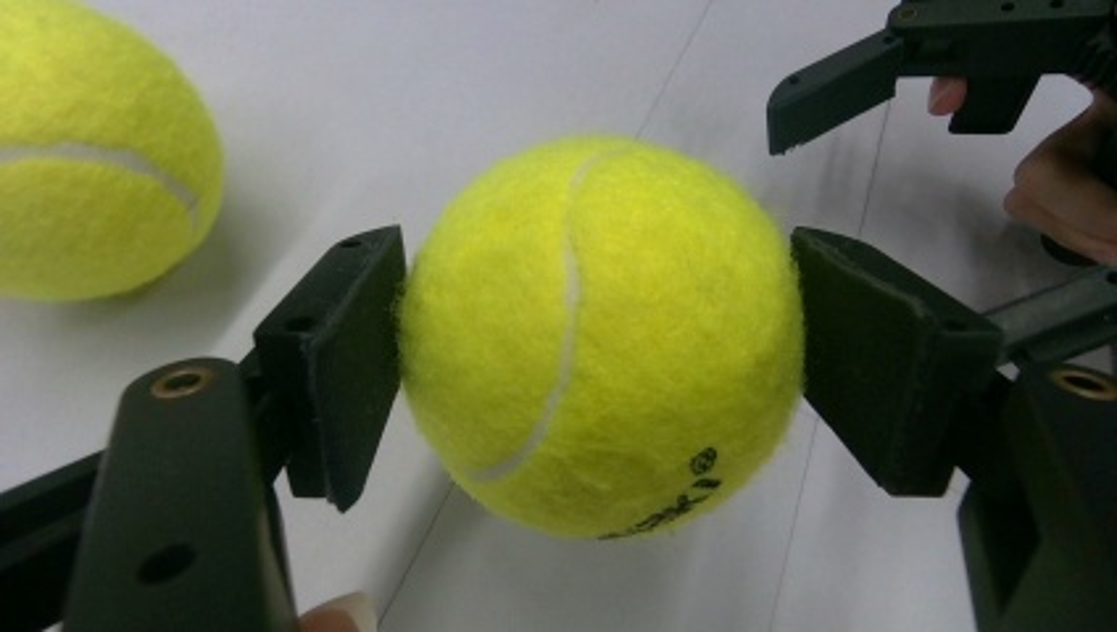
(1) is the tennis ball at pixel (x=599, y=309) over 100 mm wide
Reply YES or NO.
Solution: NO.
